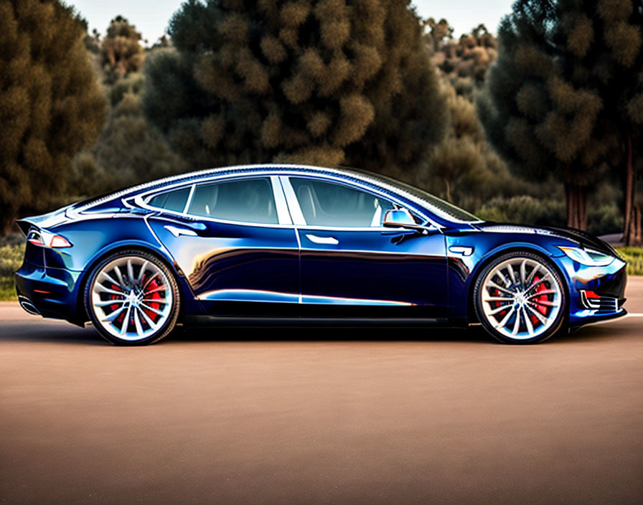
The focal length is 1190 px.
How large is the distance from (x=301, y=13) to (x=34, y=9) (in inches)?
423

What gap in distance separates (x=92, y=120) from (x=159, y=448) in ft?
130

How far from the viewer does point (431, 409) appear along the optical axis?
719 cm

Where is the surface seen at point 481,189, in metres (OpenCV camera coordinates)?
(6.97, -2.74, 52.09)

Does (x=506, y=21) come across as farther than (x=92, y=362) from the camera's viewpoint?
Yes

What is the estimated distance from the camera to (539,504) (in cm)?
502

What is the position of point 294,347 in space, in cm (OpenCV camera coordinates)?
(-23, 80, 1008)

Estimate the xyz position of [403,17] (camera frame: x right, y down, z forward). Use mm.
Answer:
(2892, -8271, 41969)

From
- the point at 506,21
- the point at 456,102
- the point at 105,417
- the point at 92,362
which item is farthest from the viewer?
the point at 456,102

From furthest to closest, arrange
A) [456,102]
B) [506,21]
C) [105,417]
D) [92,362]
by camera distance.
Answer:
[456,102] → [506,21] → [92,362] → [105,417]

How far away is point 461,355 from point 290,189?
2.13 meters

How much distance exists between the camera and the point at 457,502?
5074mm

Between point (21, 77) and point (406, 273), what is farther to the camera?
point (21, 77)

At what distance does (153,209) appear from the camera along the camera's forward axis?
10.4 m

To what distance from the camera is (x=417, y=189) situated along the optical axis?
11312 mm

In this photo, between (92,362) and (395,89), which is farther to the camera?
(395,89)

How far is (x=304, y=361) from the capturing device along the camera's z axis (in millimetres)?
9219

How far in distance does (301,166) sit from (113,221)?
1706mm

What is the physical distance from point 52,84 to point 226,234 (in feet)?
115

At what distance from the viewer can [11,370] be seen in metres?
8.92

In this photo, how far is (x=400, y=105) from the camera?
43.0 meters

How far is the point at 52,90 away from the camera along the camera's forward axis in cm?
4350

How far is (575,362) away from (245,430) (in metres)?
3.45
